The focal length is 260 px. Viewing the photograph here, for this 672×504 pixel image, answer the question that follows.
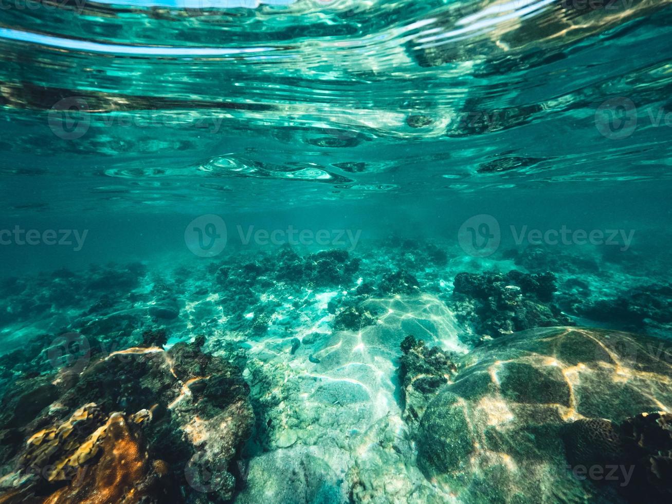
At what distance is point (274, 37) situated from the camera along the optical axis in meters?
6.25

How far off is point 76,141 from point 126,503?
1641cm

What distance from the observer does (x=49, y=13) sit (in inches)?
211

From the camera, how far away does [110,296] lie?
1747cm

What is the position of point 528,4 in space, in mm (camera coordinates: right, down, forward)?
(4304, -5541, 5715)

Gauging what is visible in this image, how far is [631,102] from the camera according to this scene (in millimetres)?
10406

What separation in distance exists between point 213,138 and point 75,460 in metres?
13.2

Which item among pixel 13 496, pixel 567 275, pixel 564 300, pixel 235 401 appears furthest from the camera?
pixel 567 275

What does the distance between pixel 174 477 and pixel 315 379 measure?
13.8ft

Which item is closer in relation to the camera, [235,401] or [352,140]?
[235,401]

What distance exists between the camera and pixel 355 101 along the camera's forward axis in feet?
31.7

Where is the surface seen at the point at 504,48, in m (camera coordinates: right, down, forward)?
(4.67, -5.65, 7.07)

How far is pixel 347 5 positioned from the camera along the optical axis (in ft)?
18.0

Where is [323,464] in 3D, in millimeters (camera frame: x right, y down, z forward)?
(-247, 4089, 4910)

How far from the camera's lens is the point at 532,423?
4.29 metres

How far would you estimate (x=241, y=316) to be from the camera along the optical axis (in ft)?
42.7

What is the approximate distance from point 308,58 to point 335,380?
9.09 metres

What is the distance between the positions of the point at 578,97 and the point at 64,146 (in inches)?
924

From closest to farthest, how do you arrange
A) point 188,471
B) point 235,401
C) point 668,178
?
point 188,471 < point 235,401 < point 668,178

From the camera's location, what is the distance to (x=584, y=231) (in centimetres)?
6216

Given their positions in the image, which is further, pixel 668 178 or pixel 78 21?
pixel 668 178

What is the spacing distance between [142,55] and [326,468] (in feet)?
35.1

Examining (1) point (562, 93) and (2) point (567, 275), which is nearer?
(1) point (562, 93)
